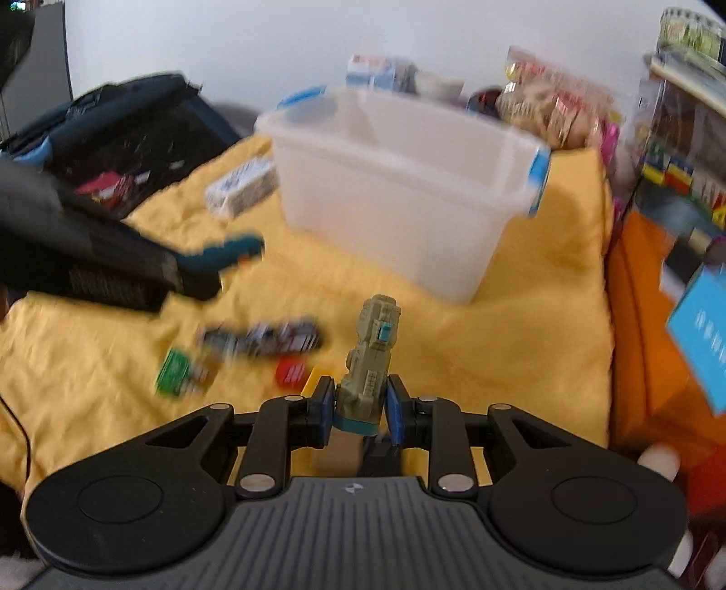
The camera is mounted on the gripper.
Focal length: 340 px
Measured from the camera, the bin seen at (404, 181) is 257 millimeters away.
Given the dark bag seen at (114, 132) and the orange box seen at (645, 326), the farther one from the lens is the dark bag.
The white carton seen at (240, 186) lies at roughly 404 millimeters from the camera.
The distance of the white carton seen at (240, 186) from the bin seen at (404, 181) is about 250 millimeters.
The scene depth at the red brick seen at (291, 369) is 245 millimeters.
The distance between the lens and point (210, 271) is 173 millimeters.
Of point (414, 223) and the green block seen at (173, 371), the lower depth value goes to the green block seen at (173, 371).
Of the pair point (81, 322) and point (179, 52), the one farther out is point (179, 52).
